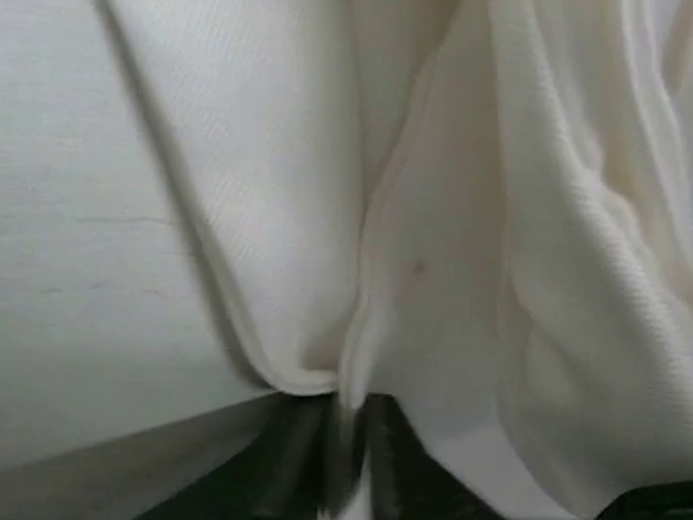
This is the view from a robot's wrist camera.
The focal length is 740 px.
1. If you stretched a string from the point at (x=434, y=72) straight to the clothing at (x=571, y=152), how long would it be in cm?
2.8 centimetres.
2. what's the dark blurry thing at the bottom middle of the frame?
It looks like the gripper's fingers, out of focus.
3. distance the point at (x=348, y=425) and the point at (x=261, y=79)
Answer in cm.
6.7 centimetres.
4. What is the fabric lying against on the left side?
a pale, flat surface
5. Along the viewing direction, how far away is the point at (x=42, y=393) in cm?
10.2 centimetres.
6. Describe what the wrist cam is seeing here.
A close-up of cream-white fabric hanging in folds over a pale, faintly marked surface. Dark, blurry gripper fingers at the bottom edge meet the fabric where its edges come together. Another dark bit pokes in at the bottom right corner.
